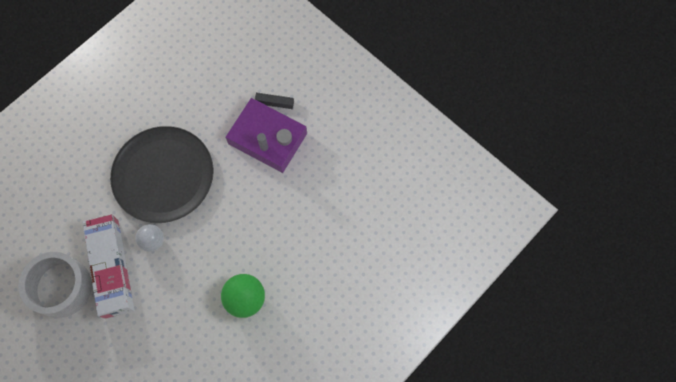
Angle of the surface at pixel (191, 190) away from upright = 90 degrees
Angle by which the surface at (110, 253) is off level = 0 degrees
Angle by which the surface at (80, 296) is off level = 89 degrees
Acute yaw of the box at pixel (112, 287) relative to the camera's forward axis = 14 degrees
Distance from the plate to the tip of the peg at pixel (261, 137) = 4 cm
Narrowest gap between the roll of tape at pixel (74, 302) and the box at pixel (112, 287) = 1 cm
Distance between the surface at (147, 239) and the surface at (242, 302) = 19 cm
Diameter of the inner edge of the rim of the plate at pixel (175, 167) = 17 cm
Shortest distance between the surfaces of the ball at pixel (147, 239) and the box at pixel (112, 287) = 3 cm
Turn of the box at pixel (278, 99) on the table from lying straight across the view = 9 degrees
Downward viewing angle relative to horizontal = 72 degrees
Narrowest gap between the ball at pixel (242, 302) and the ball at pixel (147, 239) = 12 cm
